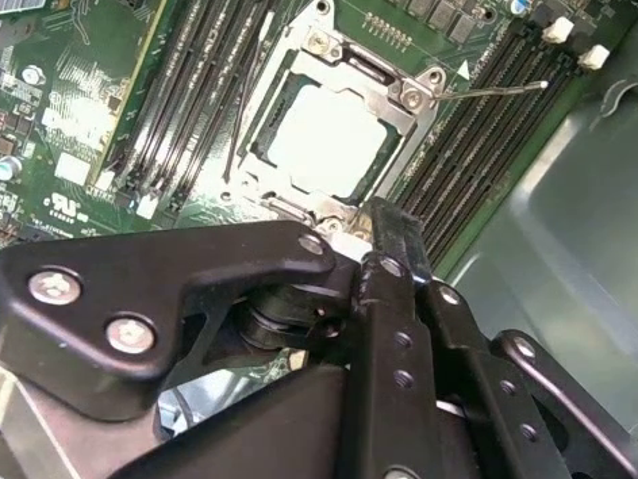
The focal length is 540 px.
point (448, 416) camera range	9.0 centimeters.
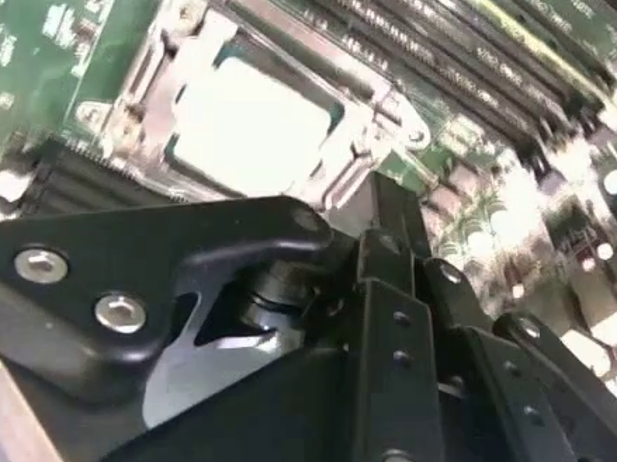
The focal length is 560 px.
point (533, 249) camera range	21.9 centimeters.
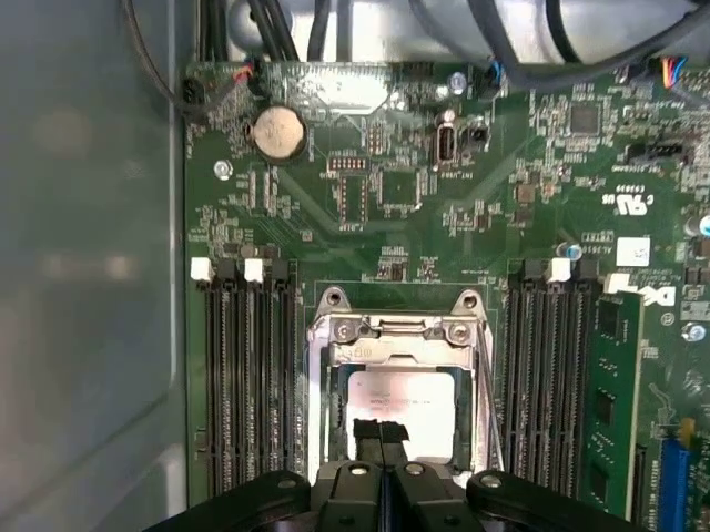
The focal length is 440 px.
point (408, 419) camera range	17.7 centimeters.
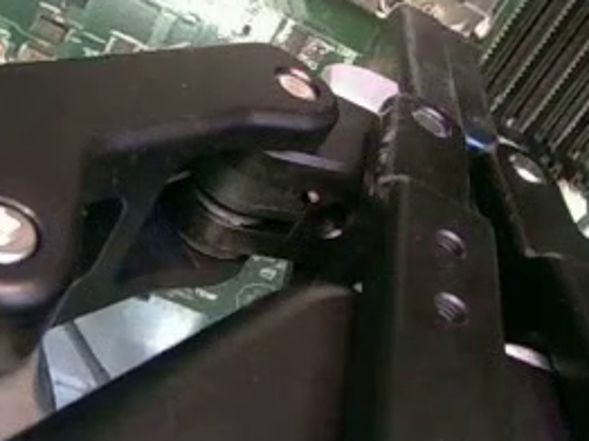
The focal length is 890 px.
point (533, 37) camera range	20.6 centimeters.
